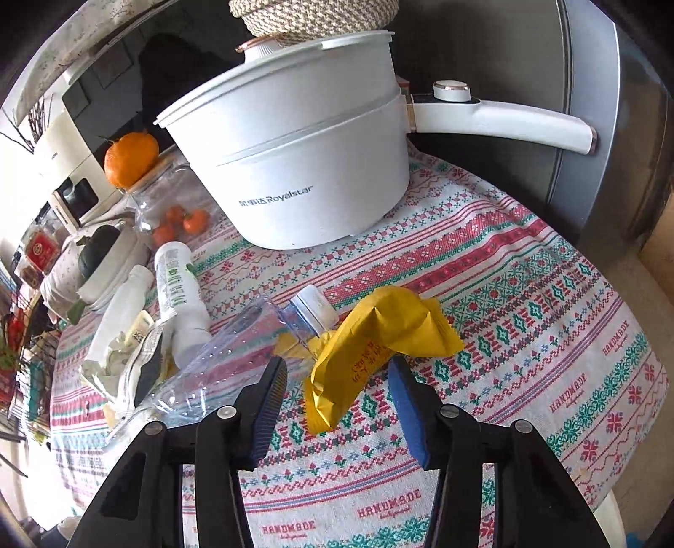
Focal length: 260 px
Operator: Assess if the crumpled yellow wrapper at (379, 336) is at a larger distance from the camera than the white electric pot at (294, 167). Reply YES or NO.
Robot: NO.
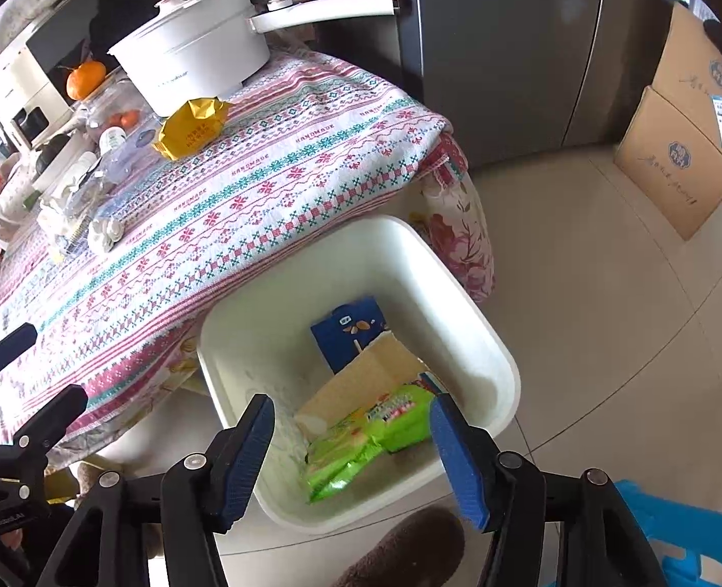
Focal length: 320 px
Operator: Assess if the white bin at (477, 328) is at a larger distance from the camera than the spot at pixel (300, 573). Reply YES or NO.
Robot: NO.
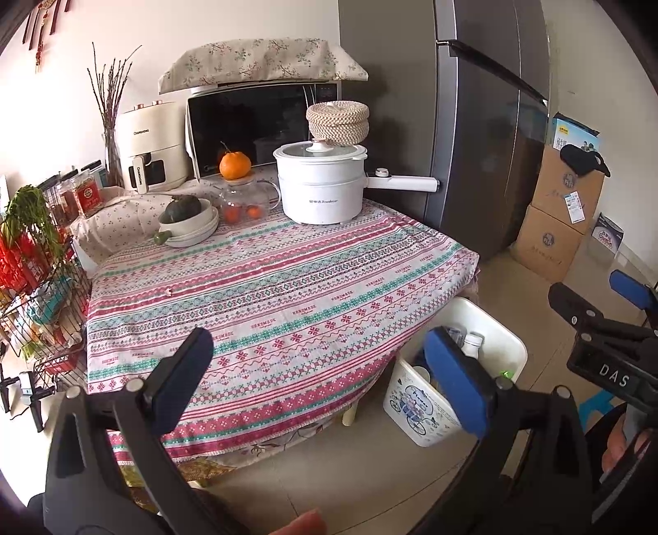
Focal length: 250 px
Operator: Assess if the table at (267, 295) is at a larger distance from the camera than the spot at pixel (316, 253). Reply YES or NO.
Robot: NO.
